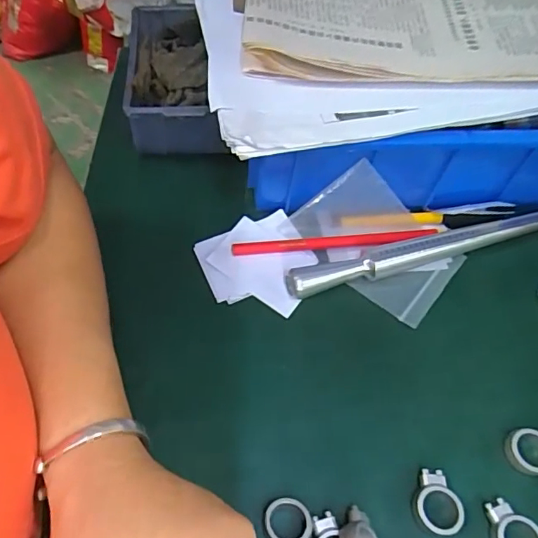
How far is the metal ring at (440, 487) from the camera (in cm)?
28.0
